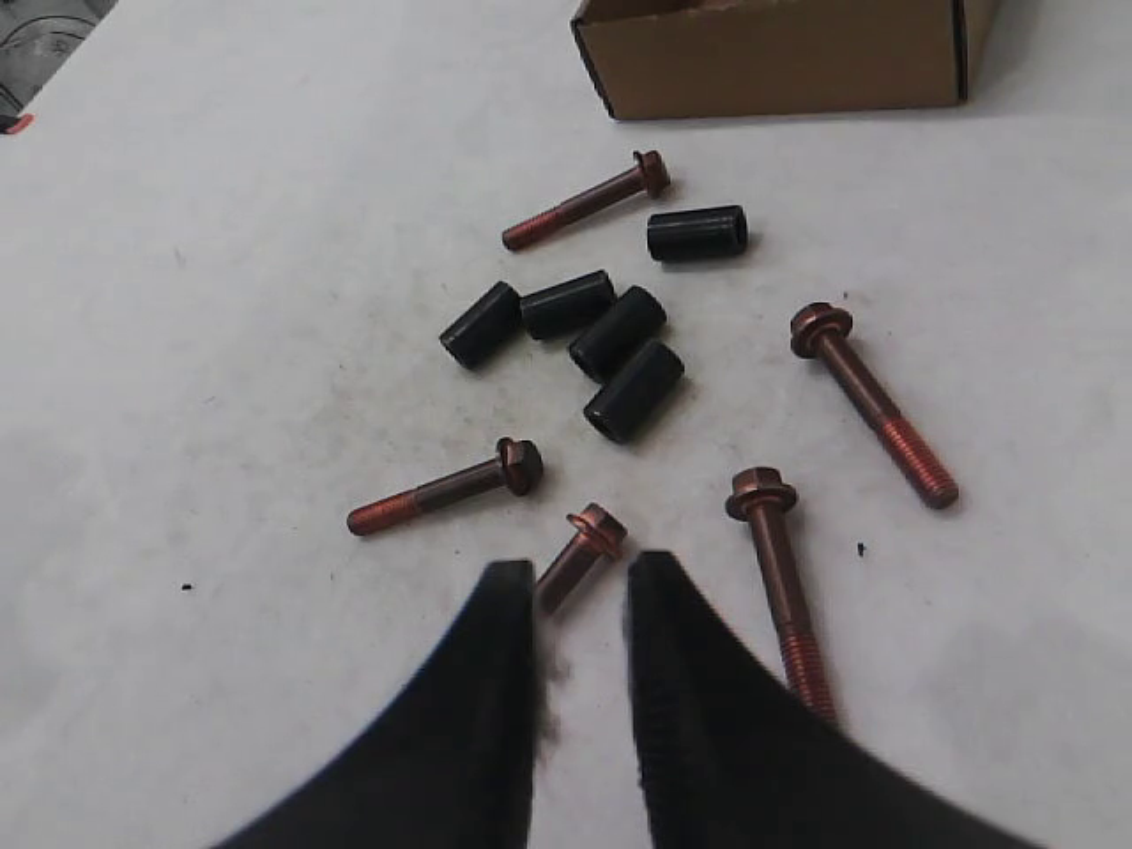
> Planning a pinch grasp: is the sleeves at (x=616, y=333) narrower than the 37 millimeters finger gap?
Yep
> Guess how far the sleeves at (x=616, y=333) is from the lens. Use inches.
~11.5 inches
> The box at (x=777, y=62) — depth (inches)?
~12.7 inches
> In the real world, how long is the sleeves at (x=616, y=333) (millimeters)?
~35 millimeters
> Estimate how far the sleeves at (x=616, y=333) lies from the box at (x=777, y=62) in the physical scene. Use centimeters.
~12.3 centimeters
